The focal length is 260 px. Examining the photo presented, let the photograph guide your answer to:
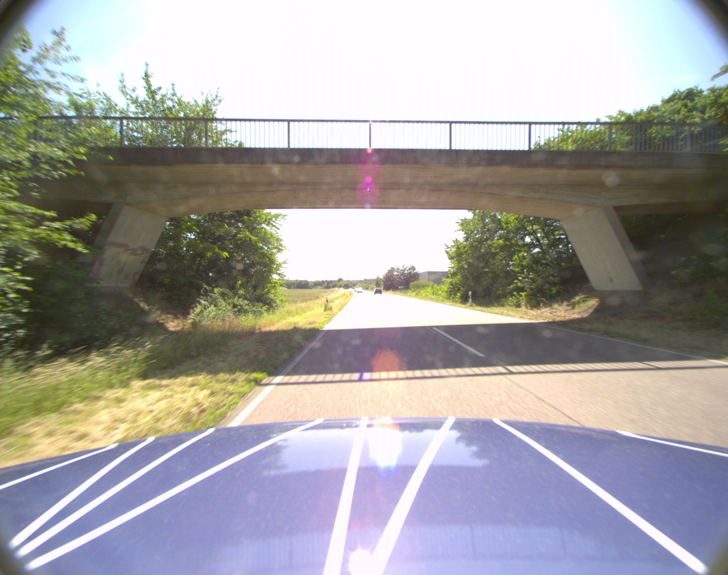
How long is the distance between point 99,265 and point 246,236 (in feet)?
21.9

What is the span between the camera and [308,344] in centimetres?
776

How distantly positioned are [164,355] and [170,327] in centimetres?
609

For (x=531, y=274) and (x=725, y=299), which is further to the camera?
(x=531, y=274)

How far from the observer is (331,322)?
12.6 metres

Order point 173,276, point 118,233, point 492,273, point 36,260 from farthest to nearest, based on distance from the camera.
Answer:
point 492,273 → point 173,276 → point 118,233 → point 36,260

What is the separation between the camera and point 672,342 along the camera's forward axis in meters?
6.24

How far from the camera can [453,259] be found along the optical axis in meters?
25.2

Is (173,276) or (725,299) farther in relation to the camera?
(173,276)

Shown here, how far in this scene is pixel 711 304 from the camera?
7.00 meters

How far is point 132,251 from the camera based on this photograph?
34.2 feet

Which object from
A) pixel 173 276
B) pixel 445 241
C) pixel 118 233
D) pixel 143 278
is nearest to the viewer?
pixel 118 233

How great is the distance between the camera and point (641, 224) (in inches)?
520

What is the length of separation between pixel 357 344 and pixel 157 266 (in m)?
13.5

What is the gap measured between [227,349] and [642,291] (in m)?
14.5

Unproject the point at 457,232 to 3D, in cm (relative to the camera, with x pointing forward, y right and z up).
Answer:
(2387, 862, 535)

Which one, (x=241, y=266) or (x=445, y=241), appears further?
(x=445, y=241)

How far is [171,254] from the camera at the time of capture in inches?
544

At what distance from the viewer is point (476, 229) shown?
66.9 feet

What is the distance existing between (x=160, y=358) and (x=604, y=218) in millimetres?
14494

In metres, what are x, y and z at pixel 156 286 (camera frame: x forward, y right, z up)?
(12.83, -10.48, 0.18)

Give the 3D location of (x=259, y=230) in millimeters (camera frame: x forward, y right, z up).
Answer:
(17319, -7214, 4022)

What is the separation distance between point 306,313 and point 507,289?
1314cm
